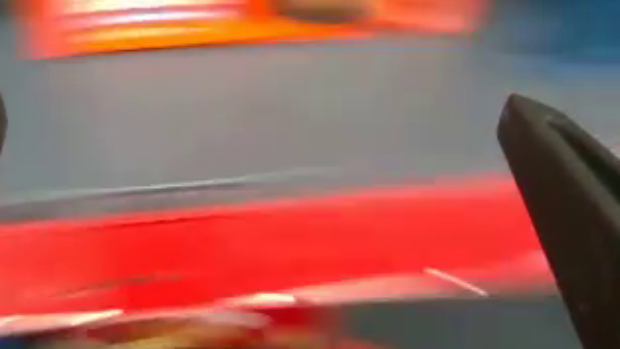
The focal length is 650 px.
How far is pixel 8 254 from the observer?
0.222 metres

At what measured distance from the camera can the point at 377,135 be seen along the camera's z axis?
0.878 feet

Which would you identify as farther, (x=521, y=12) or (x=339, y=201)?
(x=521, y=12)

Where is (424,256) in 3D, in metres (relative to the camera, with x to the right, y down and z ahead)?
(0.043, 0.031, 0.263)

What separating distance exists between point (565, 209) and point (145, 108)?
0.193m

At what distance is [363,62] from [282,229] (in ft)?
0.319

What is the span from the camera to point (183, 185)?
0.238 m

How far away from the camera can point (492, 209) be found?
26.0 cm

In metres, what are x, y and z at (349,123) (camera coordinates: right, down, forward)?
(0.015, -0.021, 0.271)

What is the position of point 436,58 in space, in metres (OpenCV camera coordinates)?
(0.057, -0.054, 0.307)

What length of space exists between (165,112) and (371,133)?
0.278 feet

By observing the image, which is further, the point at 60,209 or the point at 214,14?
the point at 214,14

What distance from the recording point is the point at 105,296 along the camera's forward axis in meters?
0.239

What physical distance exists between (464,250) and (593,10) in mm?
124

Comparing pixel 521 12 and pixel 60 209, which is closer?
pixel 60 209

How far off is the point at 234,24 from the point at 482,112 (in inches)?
4.47

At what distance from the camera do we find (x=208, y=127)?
0.853 ft

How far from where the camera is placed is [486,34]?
1.061 ft

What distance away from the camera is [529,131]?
4.70 inches

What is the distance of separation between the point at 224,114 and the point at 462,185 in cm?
9.7

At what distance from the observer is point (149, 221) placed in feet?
0.753
